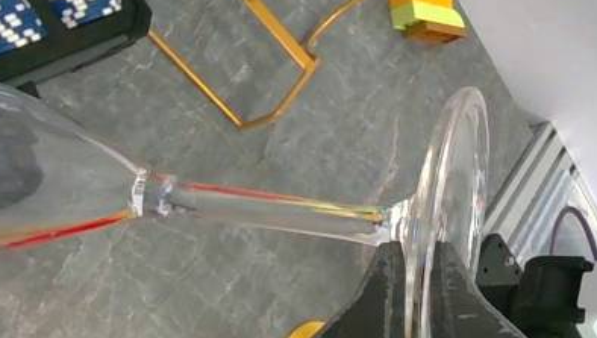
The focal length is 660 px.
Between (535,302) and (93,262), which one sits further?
(535,302)

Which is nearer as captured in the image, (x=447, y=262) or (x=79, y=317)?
(x=447, y=262)

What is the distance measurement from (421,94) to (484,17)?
17.7 centimetres

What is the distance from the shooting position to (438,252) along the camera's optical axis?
5.04 inches

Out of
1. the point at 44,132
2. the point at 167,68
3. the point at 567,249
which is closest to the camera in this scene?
the point at 44,132

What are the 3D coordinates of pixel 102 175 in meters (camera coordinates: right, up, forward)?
(-0.048, -0.002, 0.180)

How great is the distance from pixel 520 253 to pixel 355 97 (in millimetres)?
285

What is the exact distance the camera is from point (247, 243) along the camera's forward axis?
1.719 feet

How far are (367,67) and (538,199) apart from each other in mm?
299

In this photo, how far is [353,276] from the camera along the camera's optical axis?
1.901 ft

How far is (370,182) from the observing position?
0.611m

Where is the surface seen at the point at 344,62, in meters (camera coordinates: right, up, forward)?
(0.045, 0.099, 0.619)

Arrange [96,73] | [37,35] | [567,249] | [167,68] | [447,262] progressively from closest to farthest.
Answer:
[447,262], [37,35], [96,73], [167,68], [567,249]

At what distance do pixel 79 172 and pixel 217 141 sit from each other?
1.130 ft

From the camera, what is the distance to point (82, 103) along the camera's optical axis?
1.543ft

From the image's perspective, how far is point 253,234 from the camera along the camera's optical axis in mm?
528

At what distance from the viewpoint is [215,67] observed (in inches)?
21.08

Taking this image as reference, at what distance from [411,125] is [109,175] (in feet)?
1.669

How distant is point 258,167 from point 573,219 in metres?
0.478

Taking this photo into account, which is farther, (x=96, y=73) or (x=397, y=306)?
(x=96, y=73)

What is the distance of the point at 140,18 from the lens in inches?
17.50

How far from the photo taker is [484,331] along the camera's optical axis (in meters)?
0.089

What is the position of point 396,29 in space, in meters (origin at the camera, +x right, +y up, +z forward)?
(0.102, 0.144, 0.671)
